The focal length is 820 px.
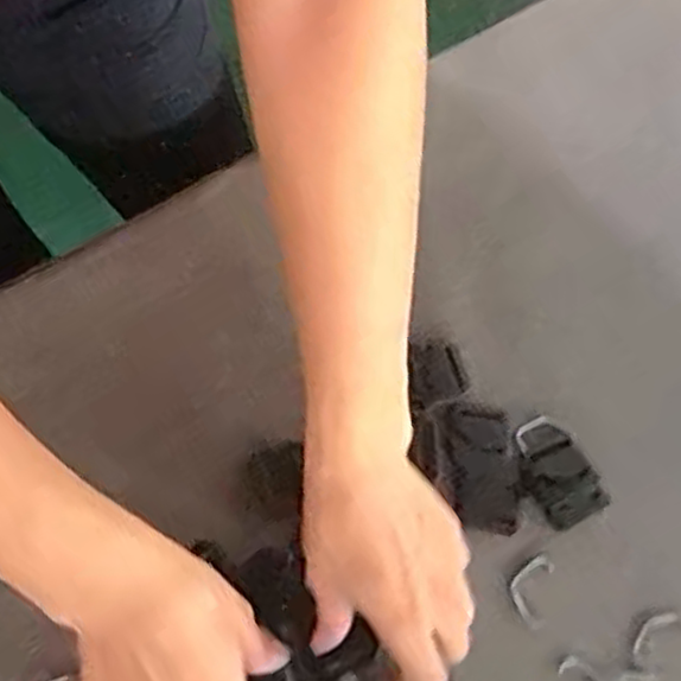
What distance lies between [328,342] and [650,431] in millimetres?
296

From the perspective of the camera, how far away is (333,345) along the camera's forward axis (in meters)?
0.343

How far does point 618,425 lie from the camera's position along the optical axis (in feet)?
1.809

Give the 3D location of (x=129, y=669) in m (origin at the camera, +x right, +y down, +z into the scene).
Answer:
(-0.083, 0.128, 0.329)

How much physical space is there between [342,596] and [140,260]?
0.878 feet

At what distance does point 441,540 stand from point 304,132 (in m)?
0.198

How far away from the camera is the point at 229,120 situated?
1.794ft

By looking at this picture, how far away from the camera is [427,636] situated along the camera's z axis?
1.234 feet

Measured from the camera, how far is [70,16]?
506 millimetres

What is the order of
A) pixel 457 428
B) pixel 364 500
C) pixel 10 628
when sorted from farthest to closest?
pixel 457 428 > pixel 10 628 > pixel 364 500

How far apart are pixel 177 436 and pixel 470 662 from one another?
0.716ft

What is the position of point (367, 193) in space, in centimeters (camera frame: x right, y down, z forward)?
(1.0, -5.7, 31.5)

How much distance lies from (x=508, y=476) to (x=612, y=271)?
175mm

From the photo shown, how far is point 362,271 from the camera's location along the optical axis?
32.9cm

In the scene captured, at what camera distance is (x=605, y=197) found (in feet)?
1.794

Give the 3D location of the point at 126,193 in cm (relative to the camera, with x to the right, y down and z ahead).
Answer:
(-14.8, -10.1, 56.3)

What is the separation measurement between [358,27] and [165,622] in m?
0.236

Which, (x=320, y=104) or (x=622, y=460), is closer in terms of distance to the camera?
(x=320, y=104)

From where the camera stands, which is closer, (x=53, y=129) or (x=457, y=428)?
(x=457, y=428)

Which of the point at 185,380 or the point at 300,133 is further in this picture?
the point at 185,380

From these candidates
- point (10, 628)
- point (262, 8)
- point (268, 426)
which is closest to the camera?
point (262, 8)

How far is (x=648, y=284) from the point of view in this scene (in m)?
0.543

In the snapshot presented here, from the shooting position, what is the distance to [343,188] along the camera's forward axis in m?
0.315
